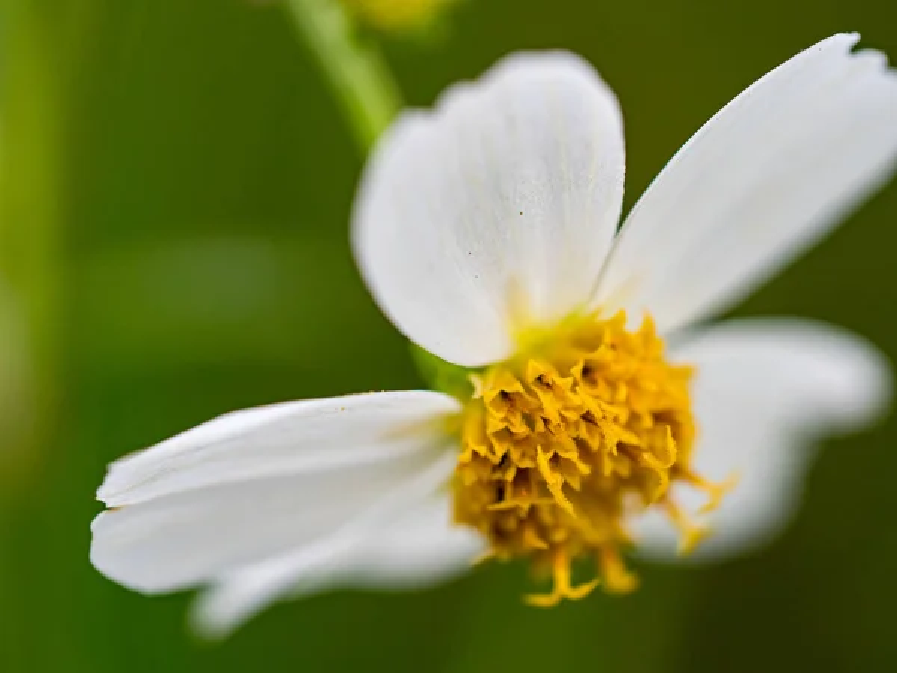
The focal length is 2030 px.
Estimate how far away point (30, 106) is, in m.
0.079
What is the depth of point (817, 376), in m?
0.083
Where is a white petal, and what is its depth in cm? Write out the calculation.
Location: (265, 494)
Endpoints: (91, 554), (456, 407)
Apparent span = sqrt((456 - 91)^2 + (554 - 407)^2) = 393 px
Physical span ≈ 1.2 cm
Depth = focal length * physical span / apparent span = 2030 * 1.2 / 393 = 6.2 cm
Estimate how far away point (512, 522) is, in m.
0.067
